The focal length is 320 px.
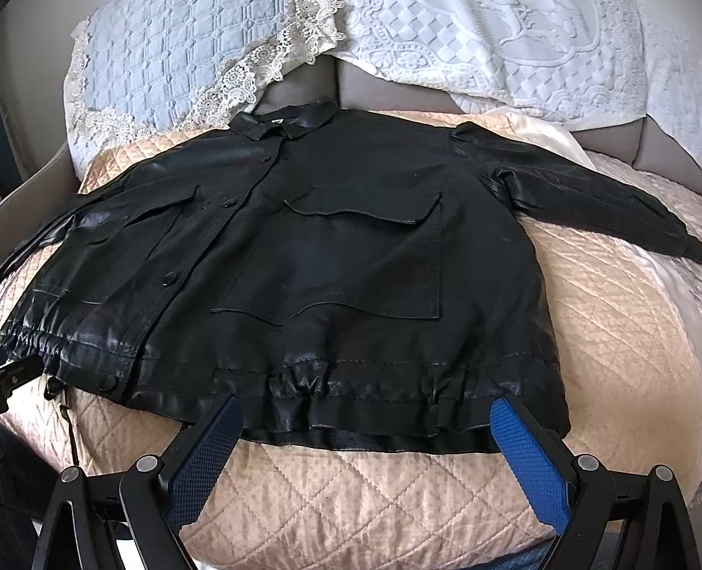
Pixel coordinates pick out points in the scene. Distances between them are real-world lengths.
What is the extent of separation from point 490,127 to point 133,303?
618 mm

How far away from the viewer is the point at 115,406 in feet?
0.541

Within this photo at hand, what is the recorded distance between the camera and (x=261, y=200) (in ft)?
1.064

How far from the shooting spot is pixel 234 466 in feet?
0.494

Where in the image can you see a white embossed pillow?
(510, 29)

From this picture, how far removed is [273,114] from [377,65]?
8.97 inches

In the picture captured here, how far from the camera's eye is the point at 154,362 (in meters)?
0.175

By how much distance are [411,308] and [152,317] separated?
18.2cm

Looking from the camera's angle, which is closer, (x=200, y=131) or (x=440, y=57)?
(x=440, y=57)

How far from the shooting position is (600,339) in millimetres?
173

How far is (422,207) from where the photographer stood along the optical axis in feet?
0.860

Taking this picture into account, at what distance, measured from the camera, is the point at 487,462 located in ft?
0.435

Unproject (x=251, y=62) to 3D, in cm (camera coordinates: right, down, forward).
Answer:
(-20.4, -45.5, 49.8)

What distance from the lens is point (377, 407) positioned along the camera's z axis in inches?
5.79

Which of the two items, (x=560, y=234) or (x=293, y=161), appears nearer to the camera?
(x=560, y=234)

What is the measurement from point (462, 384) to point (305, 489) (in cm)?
10.0

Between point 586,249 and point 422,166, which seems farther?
point 422,166

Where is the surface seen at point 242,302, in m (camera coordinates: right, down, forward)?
(-0.075, 0.012, 0.210)
